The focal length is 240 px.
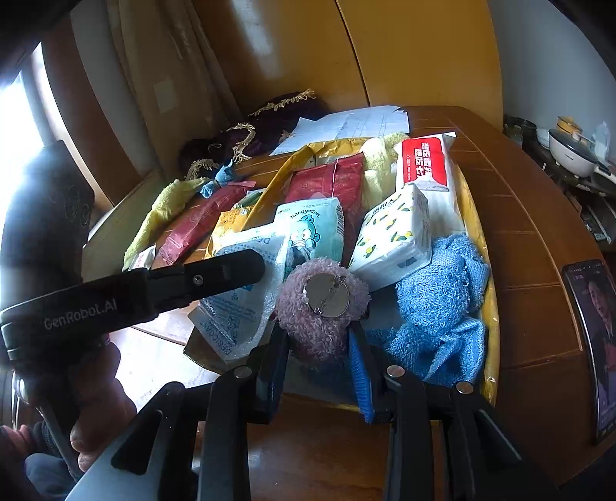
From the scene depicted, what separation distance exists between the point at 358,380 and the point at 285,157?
17.08 inches

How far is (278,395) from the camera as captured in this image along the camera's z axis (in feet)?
0.25

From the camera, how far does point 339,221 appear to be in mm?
168

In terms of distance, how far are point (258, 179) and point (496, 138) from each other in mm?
461

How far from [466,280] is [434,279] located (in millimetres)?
20

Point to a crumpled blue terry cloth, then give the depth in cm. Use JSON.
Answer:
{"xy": [439, 305], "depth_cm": 11.2}

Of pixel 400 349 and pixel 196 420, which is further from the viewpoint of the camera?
pixel 400 349

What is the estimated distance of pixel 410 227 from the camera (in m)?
0.12

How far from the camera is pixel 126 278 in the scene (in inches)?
2.48

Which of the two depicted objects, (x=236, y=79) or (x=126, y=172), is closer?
(x=126, y=172)

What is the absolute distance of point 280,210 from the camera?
18.5 centimetres

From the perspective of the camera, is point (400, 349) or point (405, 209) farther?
point (405, 209)

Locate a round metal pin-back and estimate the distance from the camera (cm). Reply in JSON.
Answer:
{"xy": [322, 308], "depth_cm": 10.9}

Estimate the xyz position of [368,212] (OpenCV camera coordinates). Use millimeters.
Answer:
(47, -46, 199)

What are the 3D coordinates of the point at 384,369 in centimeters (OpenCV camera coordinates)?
(2.6, 3.9, 8.0)

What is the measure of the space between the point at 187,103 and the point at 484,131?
0.69 metres

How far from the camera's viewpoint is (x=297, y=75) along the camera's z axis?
0.52 m

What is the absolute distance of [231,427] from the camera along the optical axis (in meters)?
0.05

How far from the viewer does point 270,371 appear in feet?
0.25
